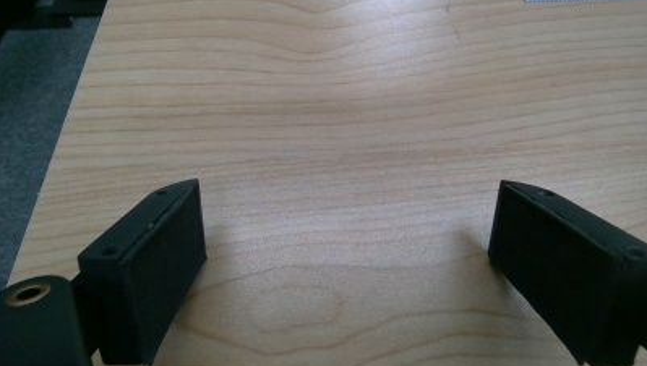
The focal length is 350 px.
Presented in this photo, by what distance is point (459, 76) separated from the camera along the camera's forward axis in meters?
0.13

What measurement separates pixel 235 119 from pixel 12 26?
4.860 feet

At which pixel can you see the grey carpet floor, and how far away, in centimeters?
(13, 123), 95.4 centimeters

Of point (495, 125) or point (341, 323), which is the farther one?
point (495, 125)

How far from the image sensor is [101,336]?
0.06m

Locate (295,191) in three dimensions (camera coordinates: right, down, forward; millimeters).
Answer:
(-9, 3, 110)

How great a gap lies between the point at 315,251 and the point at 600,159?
0.10 meters

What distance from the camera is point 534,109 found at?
12.7 cm

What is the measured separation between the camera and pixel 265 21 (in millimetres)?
146

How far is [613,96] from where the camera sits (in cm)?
13.1

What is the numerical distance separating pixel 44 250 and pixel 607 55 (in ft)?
0.69

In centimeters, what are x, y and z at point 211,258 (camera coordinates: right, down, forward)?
(-3.2, 2.2, 10.0)

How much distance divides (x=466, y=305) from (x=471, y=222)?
0.03 metres

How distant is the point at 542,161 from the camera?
4.62 inches

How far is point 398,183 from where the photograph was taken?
0.11 meters

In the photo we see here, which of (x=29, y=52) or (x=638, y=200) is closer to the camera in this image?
(x=638, y=200)

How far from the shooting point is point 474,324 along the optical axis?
9.3 cm

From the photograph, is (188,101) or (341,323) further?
(188,101)
